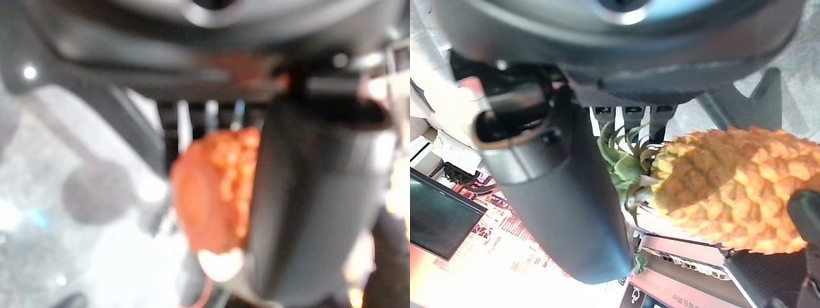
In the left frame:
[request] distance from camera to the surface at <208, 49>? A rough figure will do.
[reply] Around 5 centimeters.
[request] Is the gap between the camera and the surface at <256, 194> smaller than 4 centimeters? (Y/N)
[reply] N.
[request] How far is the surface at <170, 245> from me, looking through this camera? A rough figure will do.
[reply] It's 74 centimeters away.
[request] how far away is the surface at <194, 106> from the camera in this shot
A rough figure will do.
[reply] About 13 centimeters.
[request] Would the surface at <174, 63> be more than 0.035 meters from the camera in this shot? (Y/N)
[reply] Y.
